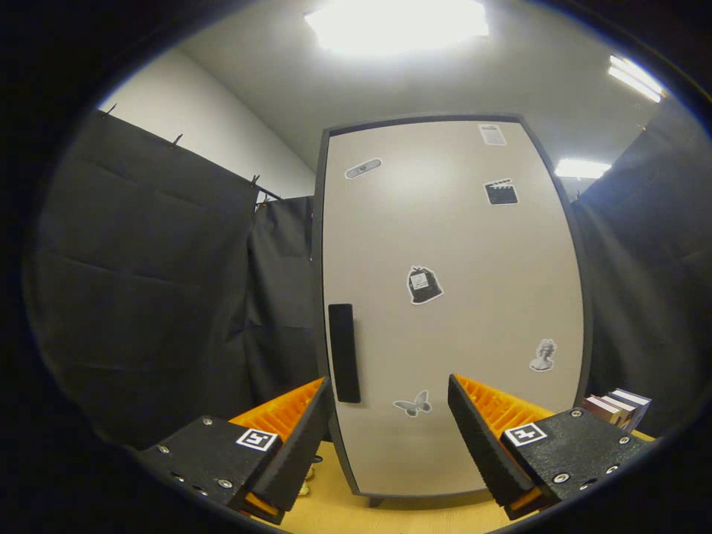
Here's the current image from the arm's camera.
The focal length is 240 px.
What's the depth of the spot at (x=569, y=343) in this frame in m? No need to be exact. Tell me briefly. Looks like 0.20 m.
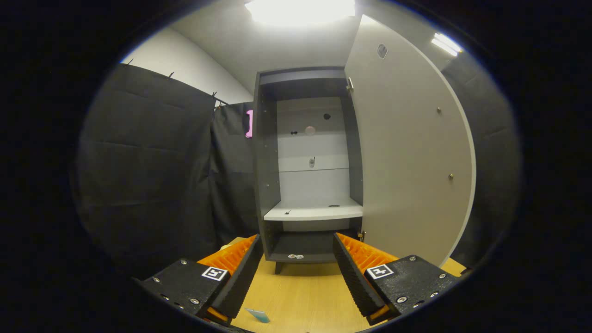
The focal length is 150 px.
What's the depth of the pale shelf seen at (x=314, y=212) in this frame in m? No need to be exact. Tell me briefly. Looks like 0.50 m.
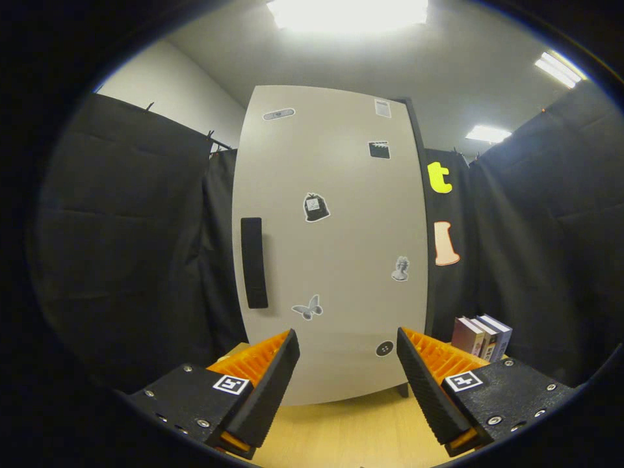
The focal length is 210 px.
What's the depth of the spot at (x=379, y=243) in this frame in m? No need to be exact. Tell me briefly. Looks like 0.32 m.
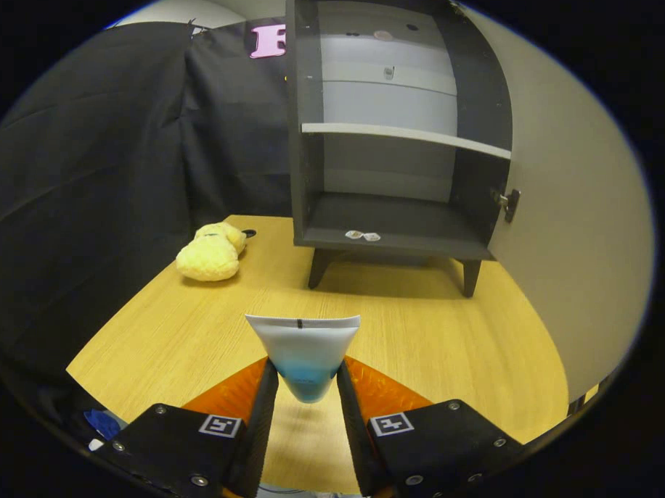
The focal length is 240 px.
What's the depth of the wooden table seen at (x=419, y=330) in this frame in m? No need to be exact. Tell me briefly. Looks like 0.36 m.
